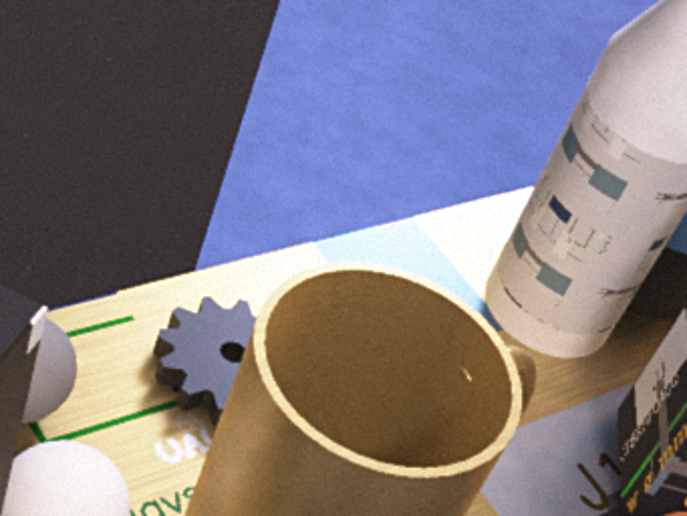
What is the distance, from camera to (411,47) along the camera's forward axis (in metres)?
2.469

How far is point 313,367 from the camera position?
1.540ft

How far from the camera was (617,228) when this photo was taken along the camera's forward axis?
561 millimetres

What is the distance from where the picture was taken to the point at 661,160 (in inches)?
21.16

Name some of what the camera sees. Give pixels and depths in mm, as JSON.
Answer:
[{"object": "bottle", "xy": [635, 152], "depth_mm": 538}]

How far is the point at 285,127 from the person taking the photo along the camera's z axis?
87.08 inches
